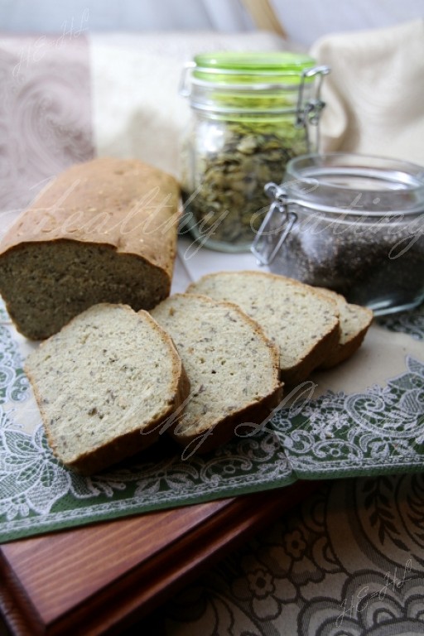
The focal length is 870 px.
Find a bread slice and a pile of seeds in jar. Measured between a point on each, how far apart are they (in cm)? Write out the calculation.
Bread slice: pixel (106, 385), depth ~ 50.5 cm
Pile of seeds in jar: pixel (239, 178), depth ~ 65.2 cm
Gap in the image plane ~ 16.5 cm
Depth gap = 65.2 - 50.5 = 14.7 cm
Straight-line distance = sqrt(gap in the image plane**2 + depth gap**2) = sqrt(16.5**2 + 14.7**2) = 22.1 cm
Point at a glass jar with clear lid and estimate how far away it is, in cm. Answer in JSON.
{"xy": [243, 138], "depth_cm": 65.0}
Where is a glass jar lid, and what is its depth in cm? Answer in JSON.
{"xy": [254, 83], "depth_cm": 64.7}
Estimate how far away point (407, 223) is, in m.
0.588
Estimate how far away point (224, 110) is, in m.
0.650
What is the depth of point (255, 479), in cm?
48.4
